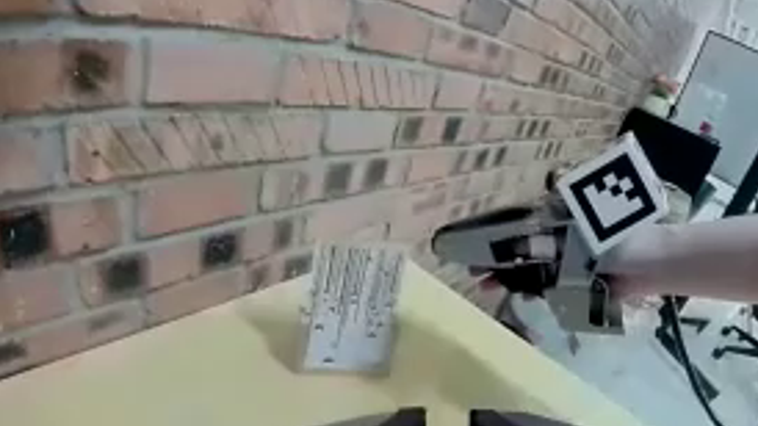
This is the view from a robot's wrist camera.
- estimated width of the card near (352, 311) (cm): 8.4
- measured depth of the card near (352, 311) (cm): 39.9
